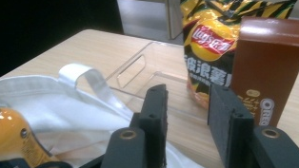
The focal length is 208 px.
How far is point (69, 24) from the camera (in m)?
1.426
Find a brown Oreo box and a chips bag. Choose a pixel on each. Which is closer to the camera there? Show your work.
Brown Oreo box: pixel (267, 68), depth ≈ 17.7 cm
Chips bag: pixel (210, 35), depth ≈ 26.1 cm
Comparison: 17.7 < 26.1
Closer: brown Oreo box
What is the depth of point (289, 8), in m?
0.198
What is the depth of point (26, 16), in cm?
117.0
